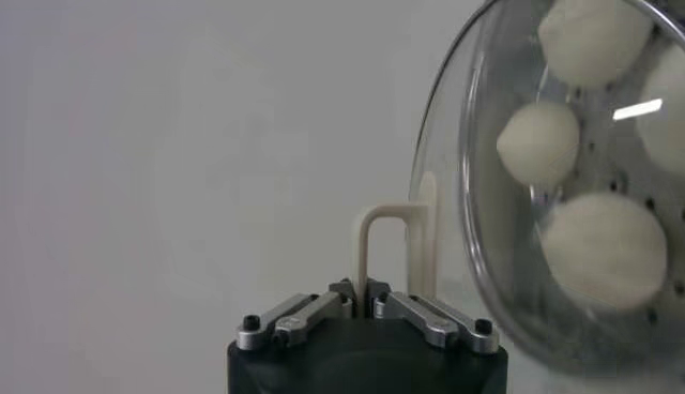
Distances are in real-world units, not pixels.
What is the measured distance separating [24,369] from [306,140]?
580 mm

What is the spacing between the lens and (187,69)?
21.63 inches

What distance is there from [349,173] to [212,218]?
22.4 centimetres

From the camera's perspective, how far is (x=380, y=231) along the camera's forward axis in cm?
53.6

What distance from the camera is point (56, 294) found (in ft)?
1.83

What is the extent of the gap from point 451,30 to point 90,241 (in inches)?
25.67

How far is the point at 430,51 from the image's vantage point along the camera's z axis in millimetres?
532

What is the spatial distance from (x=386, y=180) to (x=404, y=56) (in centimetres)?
19.1

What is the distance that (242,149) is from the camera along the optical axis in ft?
1.79

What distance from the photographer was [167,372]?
0.54 metres

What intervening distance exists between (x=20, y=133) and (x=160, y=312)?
364 millimetres

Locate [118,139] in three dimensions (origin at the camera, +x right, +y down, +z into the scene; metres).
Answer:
(-0.359, -0.093, 0.555)

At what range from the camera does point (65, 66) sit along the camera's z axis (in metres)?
0.56

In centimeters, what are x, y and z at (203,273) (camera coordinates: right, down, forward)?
(-21.7, 11.6, 54.3)

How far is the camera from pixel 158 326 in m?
0.54

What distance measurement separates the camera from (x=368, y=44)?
1.764ft

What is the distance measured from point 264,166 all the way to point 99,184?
270mm

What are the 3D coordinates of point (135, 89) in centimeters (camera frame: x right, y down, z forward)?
(-33.1, -17.2, 55.3)
